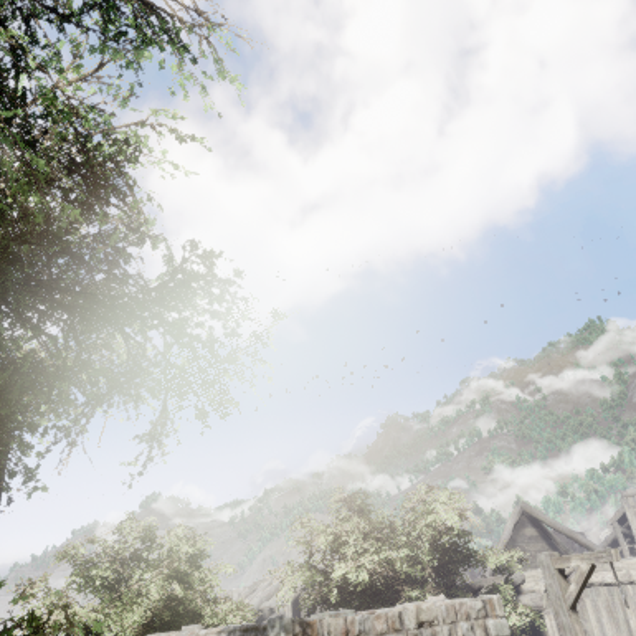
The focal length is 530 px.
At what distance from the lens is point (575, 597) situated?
10.2 meters

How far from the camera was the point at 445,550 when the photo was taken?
19888 millimetres

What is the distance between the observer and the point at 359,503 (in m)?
22.5

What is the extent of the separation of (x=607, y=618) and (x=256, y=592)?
20580 mm

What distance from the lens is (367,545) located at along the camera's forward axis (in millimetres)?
19791

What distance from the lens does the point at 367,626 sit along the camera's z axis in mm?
10577

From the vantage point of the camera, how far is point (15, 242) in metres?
3.20

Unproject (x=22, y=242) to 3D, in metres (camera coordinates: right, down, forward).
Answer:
(-1.81, -0.48, 3.09)

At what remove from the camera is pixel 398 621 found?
11060mm

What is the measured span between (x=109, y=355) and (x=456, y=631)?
9.30m

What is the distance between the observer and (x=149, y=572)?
56.6 feet

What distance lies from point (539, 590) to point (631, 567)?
3420 millimetres

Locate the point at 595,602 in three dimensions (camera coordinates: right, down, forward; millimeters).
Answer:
(10270, 10428, 21579)

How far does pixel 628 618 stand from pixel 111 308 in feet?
76.8

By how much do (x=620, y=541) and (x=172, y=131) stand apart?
42.5 m

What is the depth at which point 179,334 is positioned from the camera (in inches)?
133

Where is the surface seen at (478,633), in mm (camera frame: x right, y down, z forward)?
(3337, 6597, 12196)
